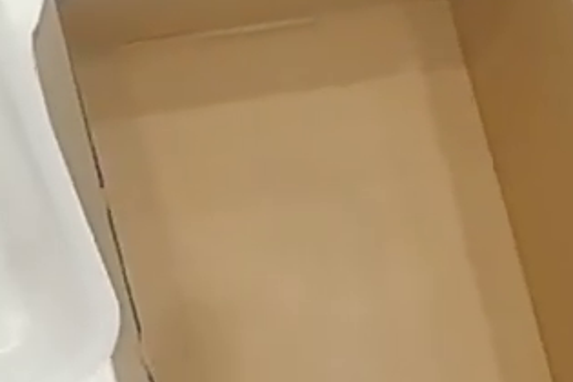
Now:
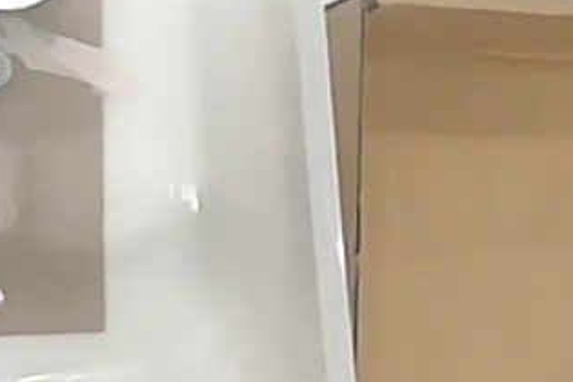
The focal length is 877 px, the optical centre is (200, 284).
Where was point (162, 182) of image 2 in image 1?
out of view
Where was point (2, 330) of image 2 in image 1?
out of view
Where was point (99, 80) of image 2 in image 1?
out of view
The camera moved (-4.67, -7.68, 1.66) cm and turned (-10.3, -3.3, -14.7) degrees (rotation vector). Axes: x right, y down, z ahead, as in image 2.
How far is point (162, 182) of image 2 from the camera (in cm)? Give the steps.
Match in image 1: out of view, so can't triangulate
Depth by eye ~ 31.0 cm
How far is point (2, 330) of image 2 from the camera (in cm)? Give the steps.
Match in image 1: out of view, so can't triangulate
Depth by eye ~ 30.1 cm
